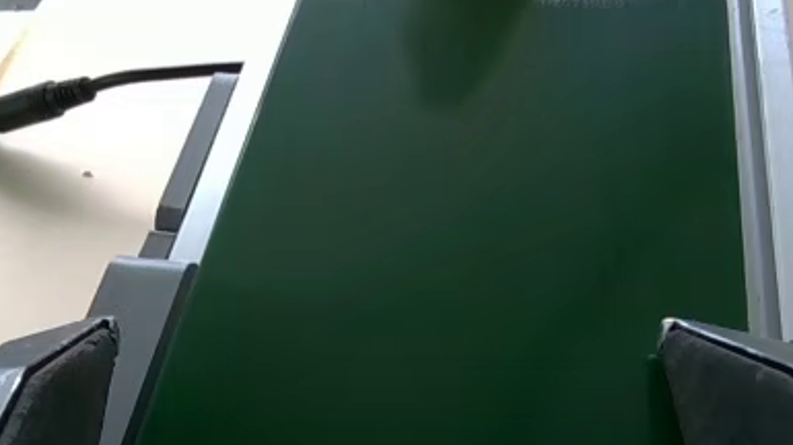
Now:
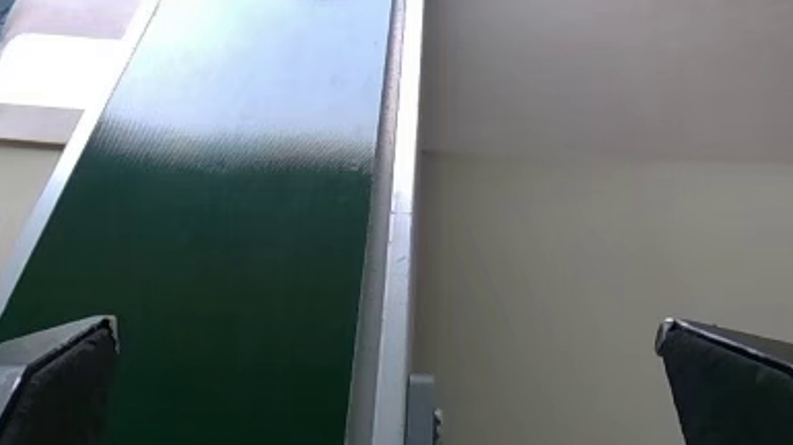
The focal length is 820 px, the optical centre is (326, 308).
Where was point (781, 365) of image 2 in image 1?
on the gripper
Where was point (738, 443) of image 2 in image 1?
on the gripper
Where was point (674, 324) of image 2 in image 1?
on the gripper
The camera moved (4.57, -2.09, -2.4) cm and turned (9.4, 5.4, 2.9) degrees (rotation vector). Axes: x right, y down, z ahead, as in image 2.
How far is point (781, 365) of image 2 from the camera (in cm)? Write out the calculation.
Match in image 1: it moves with the camera, so can't triangulate
Estimated depth ≈ 8.0 cm
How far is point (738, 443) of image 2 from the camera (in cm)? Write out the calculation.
Match in image 1: it moves with the camera, so can't triangulate
Estimated depth ≈ 8.6 cm
